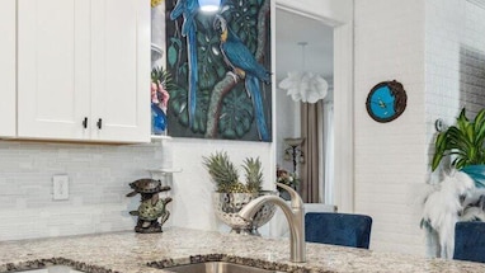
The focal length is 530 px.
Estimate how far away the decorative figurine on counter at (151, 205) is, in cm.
279.1
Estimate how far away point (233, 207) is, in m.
3.051
